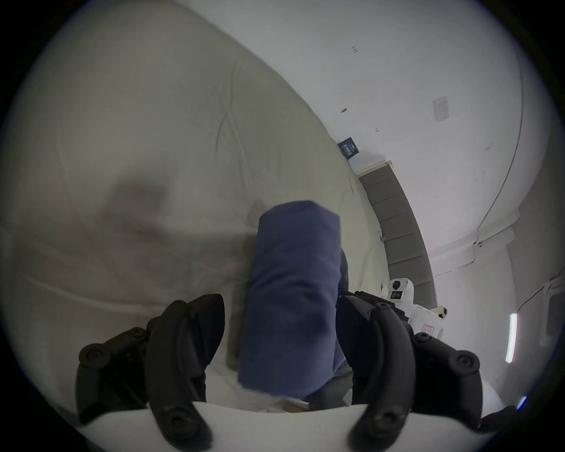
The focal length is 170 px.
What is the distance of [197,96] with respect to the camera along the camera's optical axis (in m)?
0.153

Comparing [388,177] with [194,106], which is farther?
[388,177]

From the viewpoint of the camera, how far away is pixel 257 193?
191 mm

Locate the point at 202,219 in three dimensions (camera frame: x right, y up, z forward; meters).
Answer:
(-0.065, 0.006, 0.124)

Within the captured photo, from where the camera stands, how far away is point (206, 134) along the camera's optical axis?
0.152 meters

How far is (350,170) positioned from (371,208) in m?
0.300

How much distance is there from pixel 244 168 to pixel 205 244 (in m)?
0.106

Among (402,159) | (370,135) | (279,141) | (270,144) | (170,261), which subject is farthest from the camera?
(402,159)

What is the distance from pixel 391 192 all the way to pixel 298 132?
100.5 centimetres

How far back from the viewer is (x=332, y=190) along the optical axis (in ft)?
1.510

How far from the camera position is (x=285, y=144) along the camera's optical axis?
1.009ft

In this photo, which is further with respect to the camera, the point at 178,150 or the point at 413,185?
the point at 413,185

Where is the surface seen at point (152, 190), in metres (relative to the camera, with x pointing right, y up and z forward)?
(-0.095, 0.027, 0.096)

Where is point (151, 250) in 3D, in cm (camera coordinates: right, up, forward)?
(-8.5, -1.5, 8.6)

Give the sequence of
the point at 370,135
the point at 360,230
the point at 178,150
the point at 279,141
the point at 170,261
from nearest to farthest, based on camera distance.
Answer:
1. the point at 170,261
2. the point at 178,150
3. the point at 279,141
4. the point at 360,230
5. the point at 370,135

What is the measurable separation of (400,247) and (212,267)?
1.101 metres

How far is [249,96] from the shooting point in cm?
26.8

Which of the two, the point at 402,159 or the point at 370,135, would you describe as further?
the point at 402,159

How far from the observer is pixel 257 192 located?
0.191 metres

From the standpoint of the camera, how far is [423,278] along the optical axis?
2.333 feet

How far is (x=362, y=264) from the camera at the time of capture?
490 millimetres

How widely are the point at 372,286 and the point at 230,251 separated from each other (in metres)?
0.603

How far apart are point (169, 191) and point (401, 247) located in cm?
113.8
